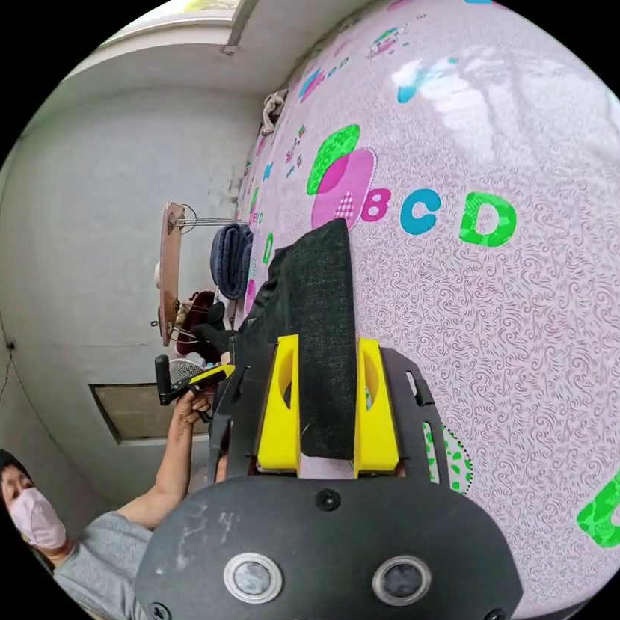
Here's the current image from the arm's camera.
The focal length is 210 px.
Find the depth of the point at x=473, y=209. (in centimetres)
10.5 cm
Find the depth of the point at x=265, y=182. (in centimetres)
66.6 cm
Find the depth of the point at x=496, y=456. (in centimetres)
7.1 cm
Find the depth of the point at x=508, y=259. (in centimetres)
8.5 cm
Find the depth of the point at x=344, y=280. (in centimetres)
20.6 cm
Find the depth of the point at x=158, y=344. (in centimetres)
137.6 cm
